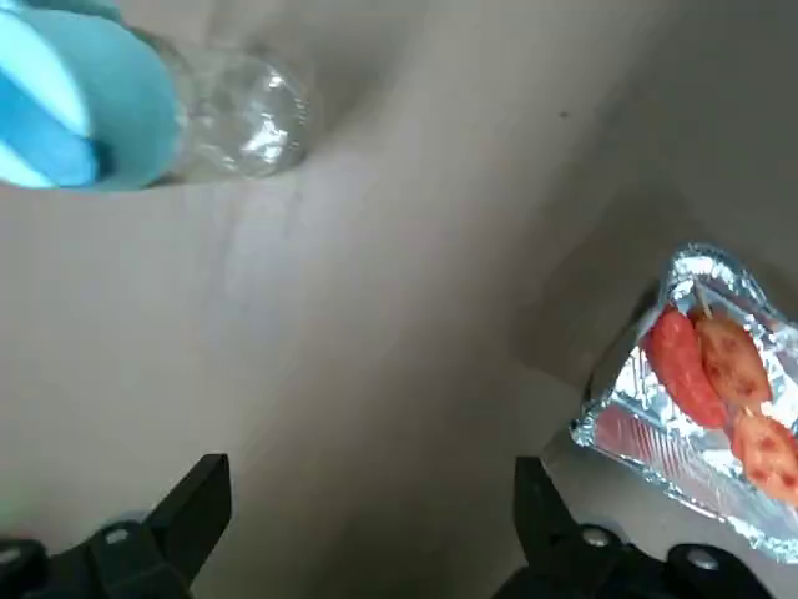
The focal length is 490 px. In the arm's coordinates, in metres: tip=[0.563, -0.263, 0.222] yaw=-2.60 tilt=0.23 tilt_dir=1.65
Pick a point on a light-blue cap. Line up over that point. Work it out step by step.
Light-blue cap: at (87, 92)
Spot straight below the gripper: (425, 276)
Offset right in the image ≈ -0.100 m
Offset up in the image ≈ 0.114 m
Image right, in the arm's axes = (cos(yaw), sin(yaw)) = (cos(-2.60), sin(-2.60)) = (-0.857, -0.516)
Image up, in the arm's axes = (-sin(yaw), cos(yaw)) = (0.516, -0.857)
Move = offset right × image right + offset up × image up = -0.100 × (-0.857, -0.516) + 0.114 × (0.516, -0.857) = (0.145, -0.046) m
Target = tip + move = (0.563, -0.263) + (0.145, -0.046) = (0.708, -0.309) m
Distance to move = √(0.145² + (-0.046)²) = 0.152 m
Lined up to begin with (within 0.02 m)? 0.152 ≥ 0.02, so no
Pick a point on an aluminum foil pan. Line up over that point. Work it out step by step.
Aluminum foil pan: at (630, 421)
Spot straight below the gripper: (425, 276)
Offset right in the image ≈ 0.162 m
Offset up in the image ≈ -0.110 m
Image right, in the arm's axes = (cos(yaw), sin(yaw)) = (cos(-2.60), sin(-2.60)) = (-0.857, -0.516)
Image up, in the arm's axes = (-sin(yaw), cos(yaw)) = (0.516, -0.857)
Move = offset right × image right + offset up × image up = 0.162 × (-0.857, -0.516) + (-0.110) × (0.516, -0.857) = (-0.196, 0.011) m
Target = tip + move = (0.563, -0.263) + (-0.196, 0.011) = (0.367, -0.252) m
Distance to move = √((-0.196)² + 0.011²) = 0.196 m
Lined up to begin with (within 0.02 m)? 0.196 ≥ 0.02, so no
